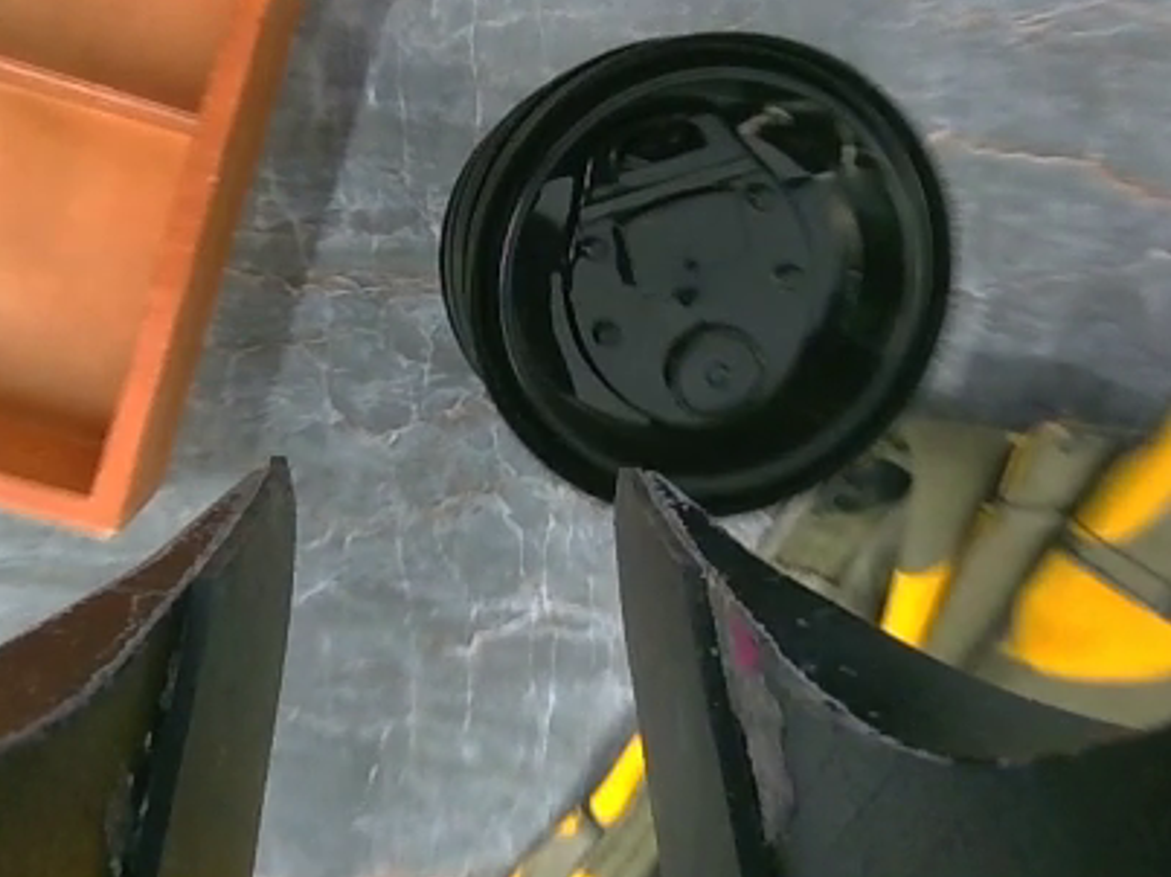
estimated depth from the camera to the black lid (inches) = 8.7
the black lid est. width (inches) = 3.6
